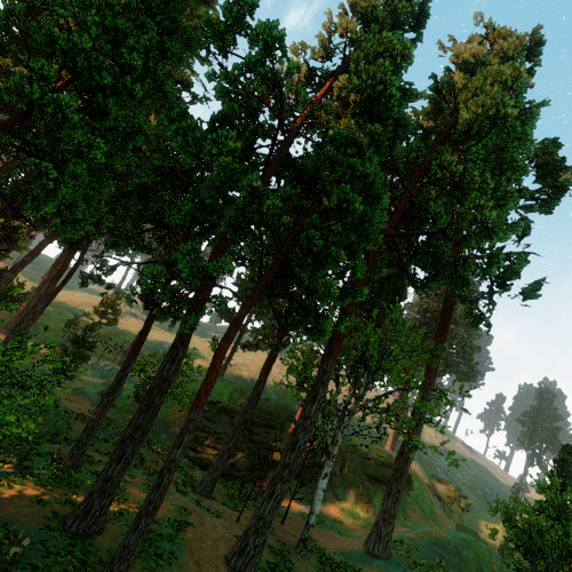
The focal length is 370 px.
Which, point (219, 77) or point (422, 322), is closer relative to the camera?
point (219, 77)

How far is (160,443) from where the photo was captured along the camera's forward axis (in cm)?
3386

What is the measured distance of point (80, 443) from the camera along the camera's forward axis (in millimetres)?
19413

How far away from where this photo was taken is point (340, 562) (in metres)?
23.6

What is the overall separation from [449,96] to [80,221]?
134 ft

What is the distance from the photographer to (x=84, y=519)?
14162 millimetres

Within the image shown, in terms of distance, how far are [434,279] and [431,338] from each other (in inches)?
1387

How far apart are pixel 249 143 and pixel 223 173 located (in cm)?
1028

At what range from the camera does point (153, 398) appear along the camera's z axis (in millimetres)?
15606

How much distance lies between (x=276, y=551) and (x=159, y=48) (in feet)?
86.3

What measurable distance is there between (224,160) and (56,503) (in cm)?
1550

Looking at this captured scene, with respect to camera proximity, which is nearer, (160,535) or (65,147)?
(65,147)

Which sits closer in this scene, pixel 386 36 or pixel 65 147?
pixel 65 147

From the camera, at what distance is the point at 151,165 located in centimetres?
1785

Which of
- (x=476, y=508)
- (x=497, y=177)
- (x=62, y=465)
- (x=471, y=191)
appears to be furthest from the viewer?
(x=476, y=508)

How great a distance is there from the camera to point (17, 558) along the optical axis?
11659 millimetres

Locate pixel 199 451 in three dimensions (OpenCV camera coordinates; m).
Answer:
(-7.63, 14.98, 33.25)

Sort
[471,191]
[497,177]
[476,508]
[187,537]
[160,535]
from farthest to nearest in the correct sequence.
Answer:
[476,508] > [497,177] > [471,191] > [187,537] > [160,535]

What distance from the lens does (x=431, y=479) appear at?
53.3 meters

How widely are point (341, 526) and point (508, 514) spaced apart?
20924 millimetres

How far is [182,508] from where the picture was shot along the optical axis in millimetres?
19508

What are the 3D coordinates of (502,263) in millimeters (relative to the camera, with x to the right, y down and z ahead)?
(13519, -1372, 21726)

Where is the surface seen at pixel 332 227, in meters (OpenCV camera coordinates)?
(2.15, -2.61, 16.35)
